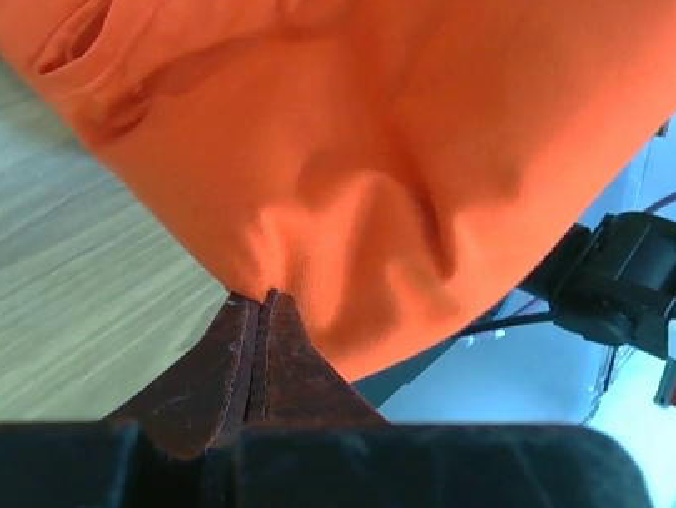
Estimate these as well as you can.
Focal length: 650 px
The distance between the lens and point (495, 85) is fifteen centimetres.
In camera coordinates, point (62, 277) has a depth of twenty-five centimetres.
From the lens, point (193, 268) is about thirty centimetres away.
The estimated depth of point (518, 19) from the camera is fifteen centimetres.
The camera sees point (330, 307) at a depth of fifteen centimetres.
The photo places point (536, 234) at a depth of sixteen centimetres.
